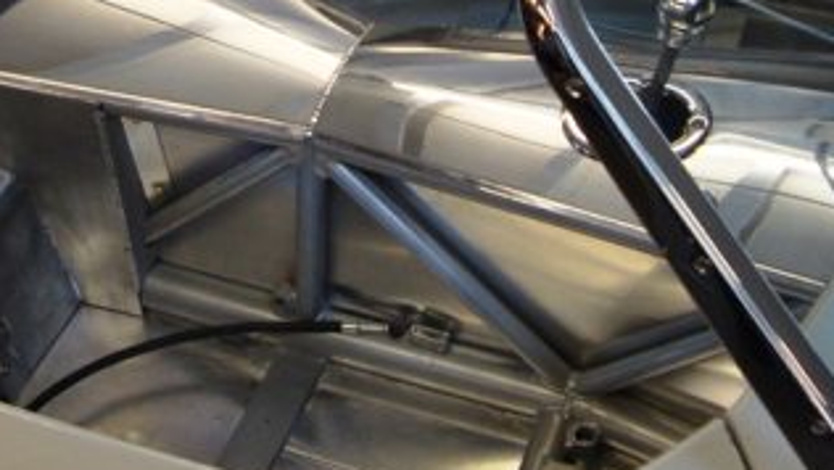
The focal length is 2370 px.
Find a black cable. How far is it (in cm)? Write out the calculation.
Location: (186, 339)
Endpoints: (27, 405), (354, 328)
Size in pixels = √((354 - 27)² + (405 - 328)²) = 336 px
Actual size ≈ 32.4 cm
Distance from the camera = focal length · actual size / size in pixels = 2370 · 32.4 / 336 = 228.5 cm
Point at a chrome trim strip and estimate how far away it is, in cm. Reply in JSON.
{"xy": [658, 165], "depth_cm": 162.8}
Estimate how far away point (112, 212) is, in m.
2.388
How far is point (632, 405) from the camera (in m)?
2.159
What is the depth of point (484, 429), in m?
2.227
